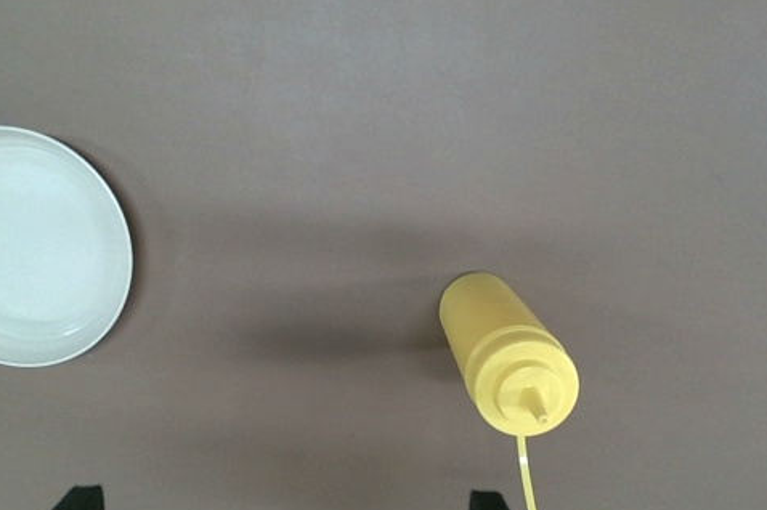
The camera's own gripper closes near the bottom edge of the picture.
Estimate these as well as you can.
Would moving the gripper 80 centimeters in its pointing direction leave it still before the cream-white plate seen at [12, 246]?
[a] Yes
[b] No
b
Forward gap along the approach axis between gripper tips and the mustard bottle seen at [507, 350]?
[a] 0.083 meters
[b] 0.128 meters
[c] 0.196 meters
c
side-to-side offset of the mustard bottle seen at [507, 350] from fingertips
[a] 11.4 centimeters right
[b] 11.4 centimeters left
a
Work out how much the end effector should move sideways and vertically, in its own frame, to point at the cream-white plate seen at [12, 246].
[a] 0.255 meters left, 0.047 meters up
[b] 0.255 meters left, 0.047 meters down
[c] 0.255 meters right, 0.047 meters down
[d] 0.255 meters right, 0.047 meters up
a
